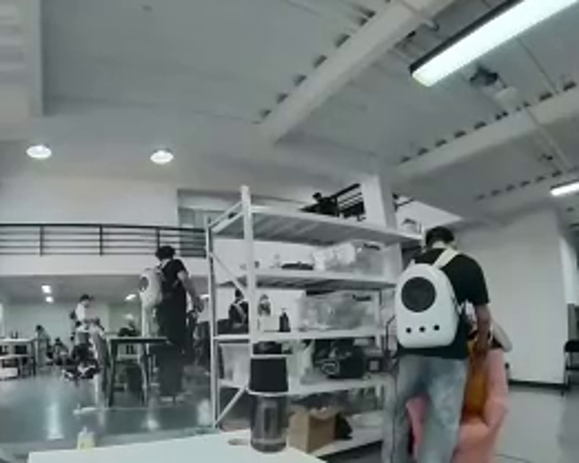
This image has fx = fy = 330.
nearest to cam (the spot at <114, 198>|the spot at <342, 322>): The spot at <342, 322>
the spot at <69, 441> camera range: 1.8 m
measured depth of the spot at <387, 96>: 3.2 m
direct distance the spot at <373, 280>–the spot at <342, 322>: 0.4 m
